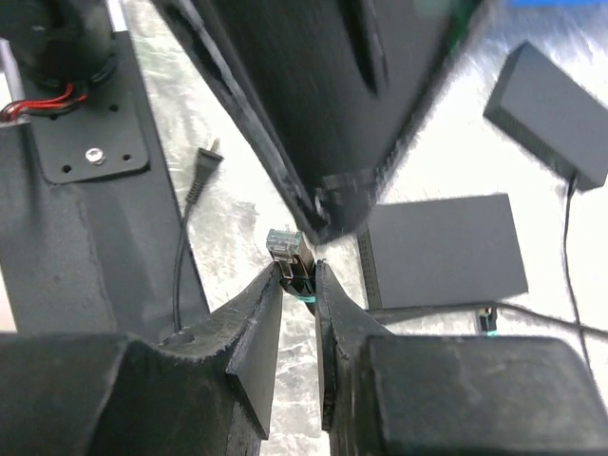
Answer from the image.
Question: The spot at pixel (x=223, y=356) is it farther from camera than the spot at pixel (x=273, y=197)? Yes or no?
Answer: no

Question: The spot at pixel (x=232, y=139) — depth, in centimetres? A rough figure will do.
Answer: 31cm

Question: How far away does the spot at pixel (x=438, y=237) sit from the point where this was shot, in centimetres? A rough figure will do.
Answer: 33cm

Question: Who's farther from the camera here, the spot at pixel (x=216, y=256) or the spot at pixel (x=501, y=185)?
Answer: the spot at pixel (x=501, y=185)

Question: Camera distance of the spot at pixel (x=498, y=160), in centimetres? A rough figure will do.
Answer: 40cm

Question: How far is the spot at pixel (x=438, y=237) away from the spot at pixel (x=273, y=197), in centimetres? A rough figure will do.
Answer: 15cm

